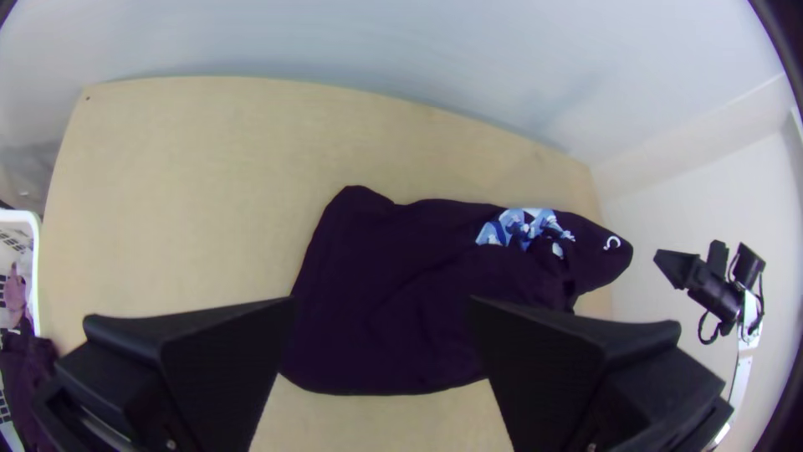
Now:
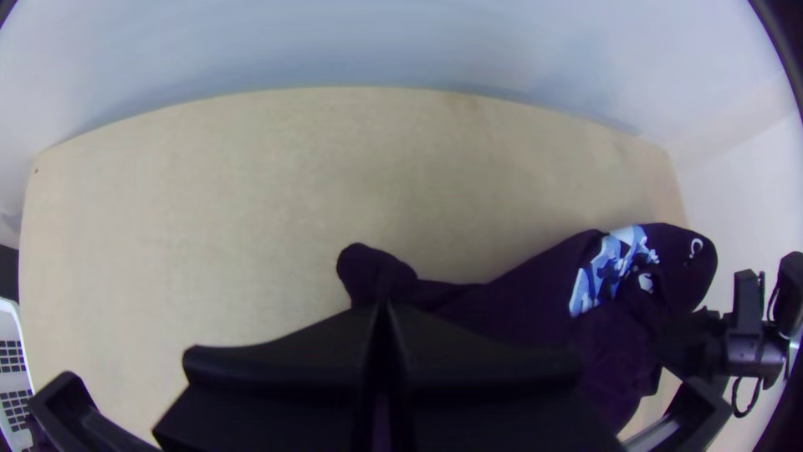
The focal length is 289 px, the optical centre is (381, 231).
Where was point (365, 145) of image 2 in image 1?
[366, 126]
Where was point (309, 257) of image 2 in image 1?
[330, 182]
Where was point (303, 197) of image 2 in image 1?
[328, 149]
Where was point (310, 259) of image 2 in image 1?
[330, 184]
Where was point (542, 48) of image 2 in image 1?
[486, 82]
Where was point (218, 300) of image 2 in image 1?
[268, 200]
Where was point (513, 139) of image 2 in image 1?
[456, 138]
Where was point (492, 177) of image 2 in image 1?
[439, 158]
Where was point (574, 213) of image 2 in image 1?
[494, 189]
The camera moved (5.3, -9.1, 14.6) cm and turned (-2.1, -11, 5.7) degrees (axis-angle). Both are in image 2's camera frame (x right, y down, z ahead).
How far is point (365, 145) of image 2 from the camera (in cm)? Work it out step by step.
In image 1: (366, 126)
Lens distortion: small
With the camera's turn undone = (366, 126) rotated by (2.1, 11, -5.7) degrees = (411, 113)
Shift in x = 411 - 365 = 46 px
Pixels from centre = 411 - 381 = 30 px
Depth = (focal length × move right - pixels from centre × move ahead) / shift = (289 × 5.3 - 30 × 14.6) / 46 = (1531.7 - 438) / 46 = 1093.7 / 46 = 23.8 cm
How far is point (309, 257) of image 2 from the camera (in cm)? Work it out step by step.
In image 1: (330, 182)
Lens distortion: small
With the camera's turn undone = (330, 182) rotated by (2.1, 11, -5.7) degrees = (381, 174)
Shift in y = 174 - 257 = -83 px
Pixels from centre = 174 - 231 = -57 px
Depth = (focal length × move down - pixels from centre × move ahead) / shift = (289 × (-9.1) - (-57) × 14.6) / (-83) = (-2629.9 - (-832.2)) / (-83) = -1797.7 / (-83) = 21.7 cm
